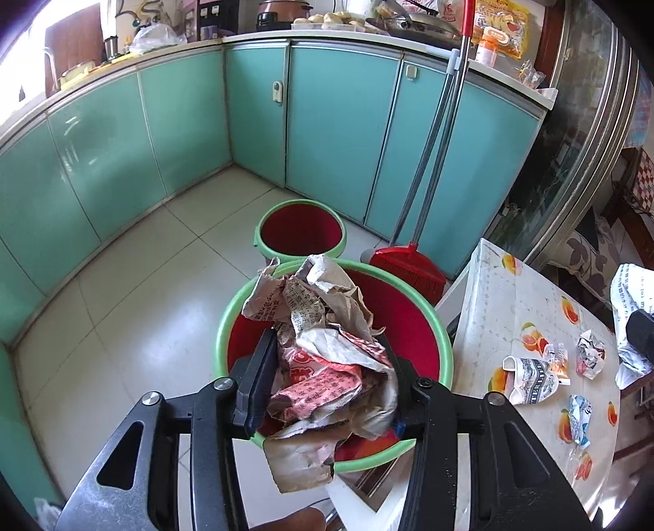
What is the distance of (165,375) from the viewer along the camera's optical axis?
0.602 m

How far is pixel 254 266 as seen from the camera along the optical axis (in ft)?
2.928

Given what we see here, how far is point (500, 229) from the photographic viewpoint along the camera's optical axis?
0.683 metres

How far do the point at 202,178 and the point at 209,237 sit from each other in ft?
1.529

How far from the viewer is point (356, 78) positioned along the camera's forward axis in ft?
2.030

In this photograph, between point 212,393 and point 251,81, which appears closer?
point 212,393

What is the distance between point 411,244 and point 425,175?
0.764 feet

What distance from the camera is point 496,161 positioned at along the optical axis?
53.2 cm

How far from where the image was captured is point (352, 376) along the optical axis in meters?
0.080

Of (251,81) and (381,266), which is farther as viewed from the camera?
(251,81)

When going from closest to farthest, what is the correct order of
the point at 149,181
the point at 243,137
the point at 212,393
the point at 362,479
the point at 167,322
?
the point at 212,393 < the point at 362,479 < the point at 167,322 < the point at 149,181 < the point at 243,137

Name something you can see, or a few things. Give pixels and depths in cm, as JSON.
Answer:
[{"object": "teal cabinets", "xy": [339, 123], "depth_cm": 76.8}, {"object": "table", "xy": [511, 302], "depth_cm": 32.4}]

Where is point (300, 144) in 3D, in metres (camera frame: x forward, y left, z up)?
(0.931, 0.087, 0.502)

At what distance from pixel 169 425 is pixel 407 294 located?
0.275 meters

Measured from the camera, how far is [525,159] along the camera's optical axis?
46.8cm

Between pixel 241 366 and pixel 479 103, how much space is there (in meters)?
0.749

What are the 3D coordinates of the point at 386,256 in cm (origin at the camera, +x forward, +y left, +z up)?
(74.0, -19.4, 3.6)

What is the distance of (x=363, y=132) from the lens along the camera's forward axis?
0.744 m
